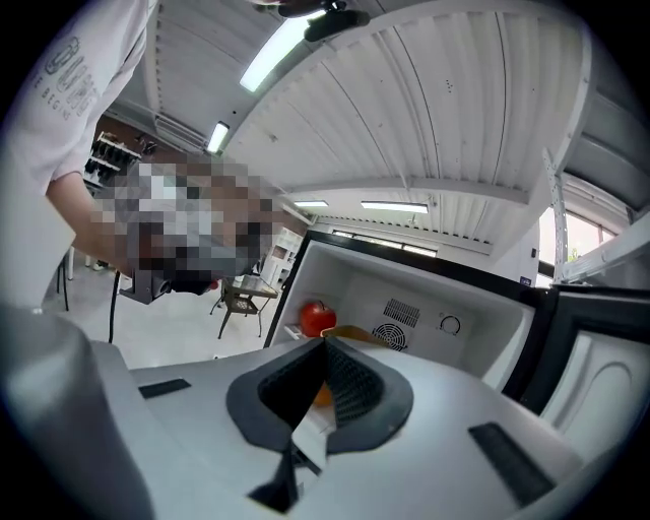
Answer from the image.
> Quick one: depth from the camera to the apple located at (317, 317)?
The apple located at (317, 317) sits 30.7 cm from the camera.
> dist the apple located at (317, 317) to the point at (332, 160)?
The actual distance between the apple located at (317, 317) and the point at (332, 160) is close to 271.1 cm.
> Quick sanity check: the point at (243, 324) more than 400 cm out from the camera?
No.
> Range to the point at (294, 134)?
The distance between the lens and the point at (294, 134) is 198.0 cm.
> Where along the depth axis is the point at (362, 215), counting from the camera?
In camera coordinates, the point at (362, 215) has a depth of 398.2 cm.
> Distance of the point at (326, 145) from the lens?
The point at (326, 145) sits 201.5 cm from the camera.
